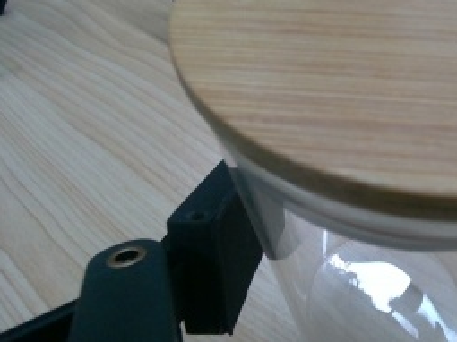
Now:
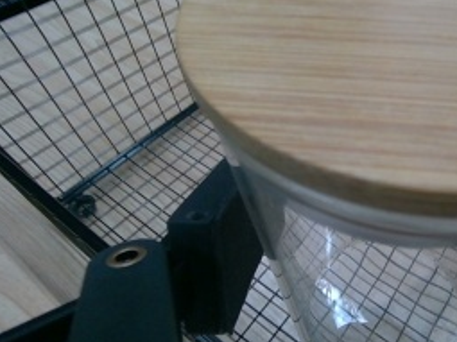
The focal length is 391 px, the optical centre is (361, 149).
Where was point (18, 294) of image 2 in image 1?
[156, 51]
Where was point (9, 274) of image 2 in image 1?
[148, 42]
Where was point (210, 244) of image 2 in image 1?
on the gripper
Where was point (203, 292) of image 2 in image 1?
on the gripper
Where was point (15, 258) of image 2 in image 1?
[149, 35]
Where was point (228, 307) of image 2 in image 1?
on the gripper
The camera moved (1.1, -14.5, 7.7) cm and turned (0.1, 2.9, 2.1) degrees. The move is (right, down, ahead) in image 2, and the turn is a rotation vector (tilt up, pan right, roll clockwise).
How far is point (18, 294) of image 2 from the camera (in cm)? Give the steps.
Same point in image 1: (156, 51)
Lens distortion: small
Corrected for the turn = (156, 51) rotated by (-0.1, -2.9, -2.1) degrees = (127, 57)
Parallax in y = 57 - 294 = -237 px
Pixels from centre = 57 - 149 = -92 px
Depth = (focal length * move down - pixels from centre * move ahead) / parallax = (391 * (-14.5) - (-92) * 7.7) / (-237) = (-5669.5 - (-708.4)) / (-237) = -4961.1 / (-237) = 20.9 cm
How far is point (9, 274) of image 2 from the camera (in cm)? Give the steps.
Same point in image 1: (148, 42)
Lens distortion: small
Corrected for the turn = (148, 42) rotated by (-0.1, -2.9, -2.1) degrees = (118, 48)
Parallax in y = 48 - 274 = -226 px
Pixels from centre = 48 - 149 = -101 px
Depth = (focal length * move down - pixels from centre * move ahead) / parallax = (391 * (-14.5) - (-101) * 7.7) / (-226) = (-5669.5 - (-777.7)) / (-226) = -4891.8 / (-226) = 21.6 cm
